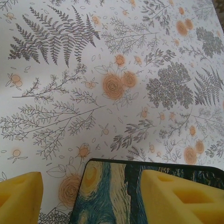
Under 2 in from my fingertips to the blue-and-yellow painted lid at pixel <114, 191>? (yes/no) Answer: No.
